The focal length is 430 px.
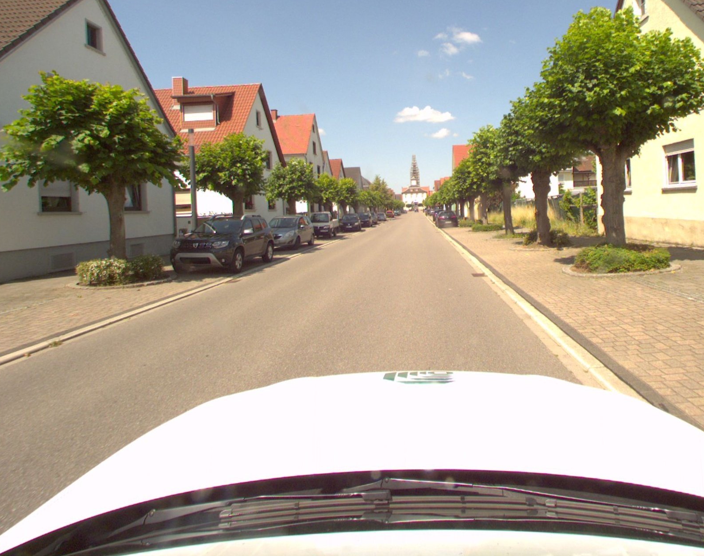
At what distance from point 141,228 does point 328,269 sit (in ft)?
30.7

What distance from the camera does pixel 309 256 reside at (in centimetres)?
1731

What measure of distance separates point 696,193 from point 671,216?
1356mm

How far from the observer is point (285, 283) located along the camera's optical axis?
1042 centimetres

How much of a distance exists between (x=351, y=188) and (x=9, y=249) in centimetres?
3284

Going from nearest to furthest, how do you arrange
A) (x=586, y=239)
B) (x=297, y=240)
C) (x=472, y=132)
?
(x=586, y=239)
(x=472, y=132)
(x=297, y=240)

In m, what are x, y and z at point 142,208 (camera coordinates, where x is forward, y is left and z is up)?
(17.93, 8.05, 2.79)

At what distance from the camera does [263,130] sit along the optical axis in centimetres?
3029

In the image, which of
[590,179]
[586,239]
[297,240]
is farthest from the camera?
[590,179]

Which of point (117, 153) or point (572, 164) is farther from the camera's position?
point (572, 164)

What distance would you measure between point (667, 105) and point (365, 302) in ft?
21.4

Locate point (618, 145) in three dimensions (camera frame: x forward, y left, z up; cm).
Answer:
(787, -550, 263)

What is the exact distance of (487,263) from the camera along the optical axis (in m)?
11.5

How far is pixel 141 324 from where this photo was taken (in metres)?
7.44

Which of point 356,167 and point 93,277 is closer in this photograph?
point 93,277

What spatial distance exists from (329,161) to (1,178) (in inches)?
1717

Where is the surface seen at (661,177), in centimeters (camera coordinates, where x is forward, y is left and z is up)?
(1155, -941, 293)

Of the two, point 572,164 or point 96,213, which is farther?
point 96,213

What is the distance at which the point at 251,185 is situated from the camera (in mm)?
17247

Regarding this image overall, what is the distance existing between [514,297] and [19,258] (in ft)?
42.4

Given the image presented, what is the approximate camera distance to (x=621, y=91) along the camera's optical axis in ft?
21.3

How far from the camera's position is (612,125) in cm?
713

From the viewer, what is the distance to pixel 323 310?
688 centimetres
